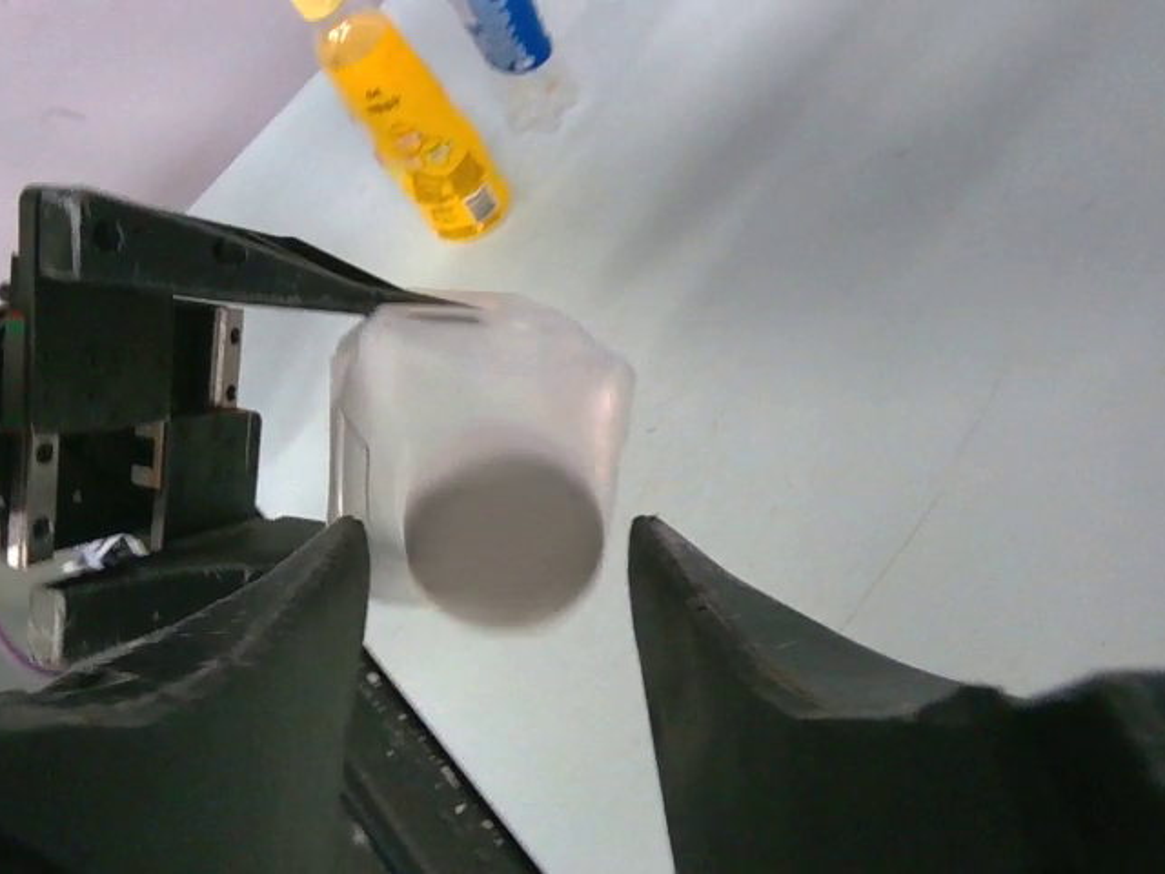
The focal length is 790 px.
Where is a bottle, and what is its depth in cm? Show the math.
Position in the image: (432, 153)
Opposite edges: (369, 132), (436, 81)
Apparent size = sqrt((436 - 369)^2 + (132 - 81)^2) = 84 px
Actual size: about 5.2 cm
Distance = focal length * actual size / apparent size = 790 * 5.2 / 84 = 48.9 cm
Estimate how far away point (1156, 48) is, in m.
0.445
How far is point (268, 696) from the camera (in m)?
0.089
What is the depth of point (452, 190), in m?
0.535
